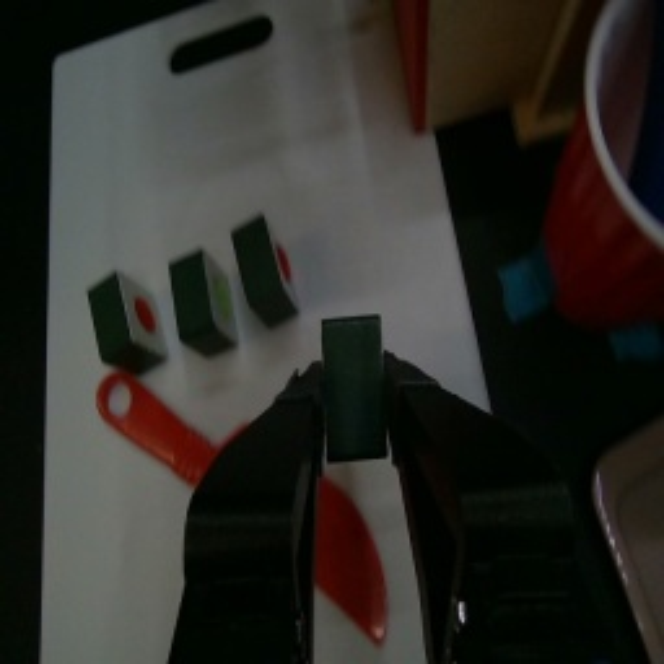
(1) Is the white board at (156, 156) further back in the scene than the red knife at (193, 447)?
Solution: yes
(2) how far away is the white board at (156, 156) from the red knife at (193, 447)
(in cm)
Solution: 15.5cm
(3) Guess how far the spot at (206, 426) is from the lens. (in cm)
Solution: 23.9cm
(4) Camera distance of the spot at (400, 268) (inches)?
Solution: 9.5in
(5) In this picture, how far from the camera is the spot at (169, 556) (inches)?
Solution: 8.9in
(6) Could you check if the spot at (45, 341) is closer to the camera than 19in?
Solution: yes
